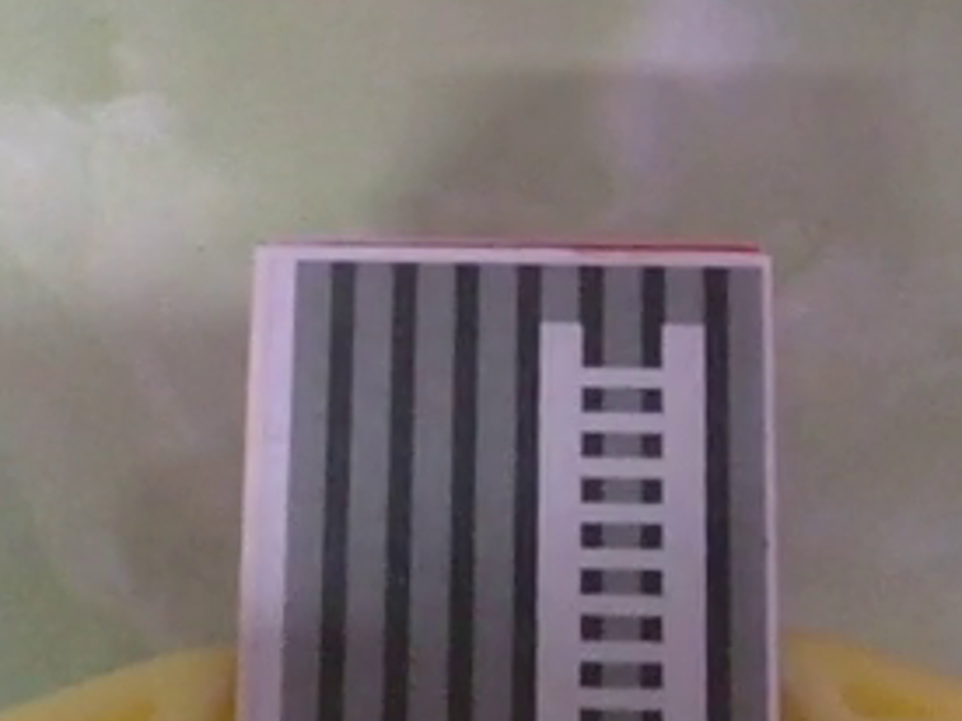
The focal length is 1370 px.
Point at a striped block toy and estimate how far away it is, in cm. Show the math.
Position in the image: (508, 540)
Endpoints: (242, 549), (774, 555)
Apparent size = sqrt((774 - 242)**2 + (555 - 549)**2) = 532 px
Real size ~ 2.8 cm
Depth = focal length * real size / apparent size = 1370 * 2.8 / 532 = 7.2 cm
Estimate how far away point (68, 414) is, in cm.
10.3
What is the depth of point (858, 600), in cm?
9.9
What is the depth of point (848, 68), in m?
0.10
